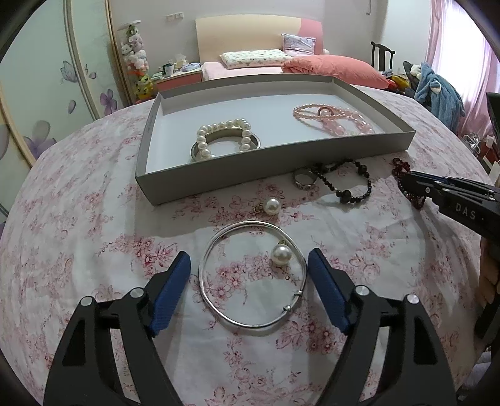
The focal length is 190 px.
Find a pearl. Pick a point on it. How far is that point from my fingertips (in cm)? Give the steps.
Where the fingertips would meet: pixel (249, 253), depth ≈ 13.1 cm
Pearl: pixel (282, 253), depth ≈ 11.9 cm
Ahead = object depth - fingertip depth = 11.9 - 13.1 = -1.2 cm
Right of the fingertips ≈ 2.1 cm
Down from the fingertips ≈ -0.3 cm
Straight-line distance = sqrt(ahead^2 + right^2 + down^2) = sqrt((-1.2)^2 + 2.1^2 + (-0.3)^2) = 2.4 cm
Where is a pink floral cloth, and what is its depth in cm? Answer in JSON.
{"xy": [387, 253], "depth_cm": 11.9}
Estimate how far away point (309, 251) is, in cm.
12.5
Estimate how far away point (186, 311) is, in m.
0.100
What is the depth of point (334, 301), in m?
0.073
